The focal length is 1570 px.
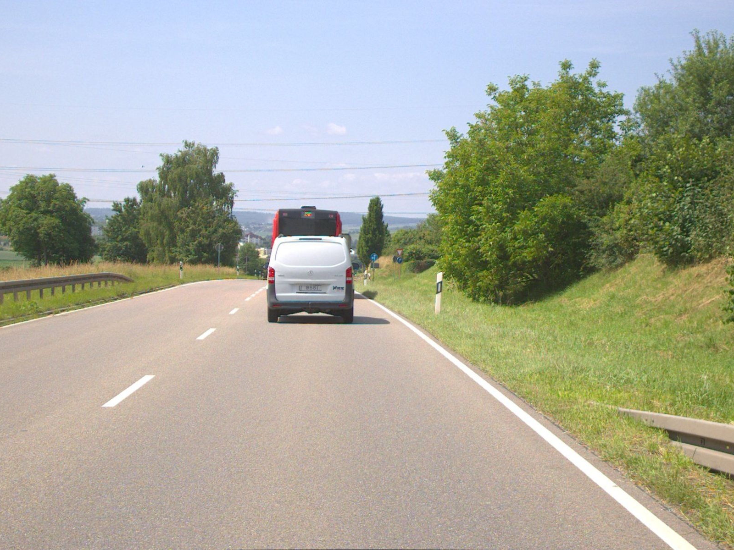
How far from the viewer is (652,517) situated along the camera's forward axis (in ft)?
29.7

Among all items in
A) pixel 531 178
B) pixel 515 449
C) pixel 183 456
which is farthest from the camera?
pixel 531 178

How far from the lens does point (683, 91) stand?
171 ft

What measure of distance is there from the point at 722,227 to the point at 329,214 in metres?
21.5

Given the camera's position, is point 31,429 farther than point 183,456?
Yes

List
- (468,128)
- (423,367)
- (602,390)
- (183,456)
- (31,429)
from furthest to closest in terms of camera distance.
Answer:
(468,128)
(423,367)
(602,390)
(31,429)
(183,456)

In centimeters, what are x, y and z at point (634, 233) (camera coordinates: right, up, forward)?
(763, 118, 4495)

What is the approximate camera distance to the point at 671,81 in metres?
52.2

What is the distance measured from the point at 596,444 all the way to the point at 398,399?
412cm

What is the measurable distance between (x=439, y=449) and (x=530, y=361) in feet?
24.5

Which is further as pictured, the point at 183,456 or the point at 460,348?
the point at 460,348

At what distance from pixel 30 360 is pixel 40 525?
1301 cm

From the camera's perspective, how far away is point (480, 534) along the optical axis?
337 inches

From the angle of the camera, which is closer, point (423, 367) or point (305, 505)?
point (305, 505)

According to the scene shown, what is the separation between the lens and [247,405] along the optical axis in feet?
50.0

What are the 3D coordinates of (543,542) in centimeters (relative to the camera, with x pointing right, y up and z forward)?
(93, -140, 831)

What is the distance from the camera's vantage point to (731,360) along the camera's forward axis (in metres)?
21.6

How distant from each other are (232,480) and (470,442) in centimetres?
273

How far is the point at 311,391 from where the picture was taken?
55.8 feet

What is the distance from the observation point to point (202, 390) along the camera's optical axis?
16.5 meters

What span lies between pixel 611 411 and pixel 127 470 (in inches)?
194

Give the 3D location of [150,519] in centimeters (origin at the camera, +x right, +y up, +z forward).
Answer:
(-121, -136, 878)

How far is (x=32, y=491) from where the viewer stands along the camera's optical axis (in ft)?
31.8
